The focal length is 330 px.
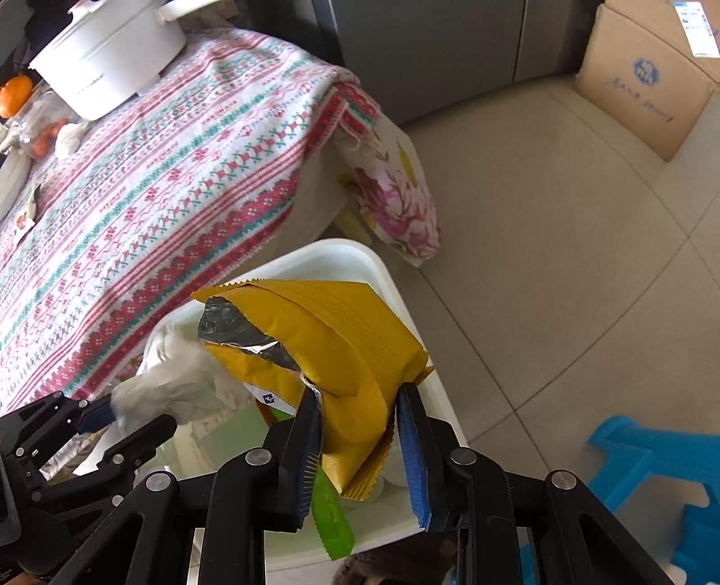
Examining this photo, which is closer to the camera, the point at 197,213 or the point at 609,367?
the point at 197,213

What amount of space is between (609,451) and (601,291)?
27.7cm

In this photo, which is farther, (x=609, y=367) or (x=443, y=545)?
(x=609, y=367)

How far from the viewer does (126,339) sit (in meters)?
0.24

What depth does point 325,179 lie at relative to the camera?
352 millimetres

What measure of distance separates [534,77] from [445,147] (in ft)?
1.42

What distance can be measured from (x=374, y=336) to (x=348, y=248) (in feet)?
0.54

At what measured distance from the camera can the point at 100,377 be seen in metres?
0.24

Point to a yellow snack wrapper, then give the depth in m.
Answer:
(342, 342), 0.094 m

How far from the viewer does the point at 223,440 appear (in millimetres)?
253

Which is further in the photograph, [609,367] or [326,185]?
[609,367]

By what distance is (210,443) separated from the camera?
24.8 cm

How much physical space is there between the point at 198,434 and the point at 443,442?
10.00 inches

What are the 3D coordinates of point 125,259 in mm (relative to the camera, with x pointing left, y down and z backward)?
(190, -35, -221)

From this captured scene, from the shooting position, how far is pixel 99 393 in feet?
0.79

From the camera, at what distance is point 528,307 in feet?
1.60

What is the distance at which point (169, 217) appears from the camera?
22.3 cm

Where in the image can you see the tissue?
[167, 387]

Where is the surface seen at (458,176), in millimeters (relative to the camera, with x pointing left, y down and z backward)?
(-182, -238, -581)
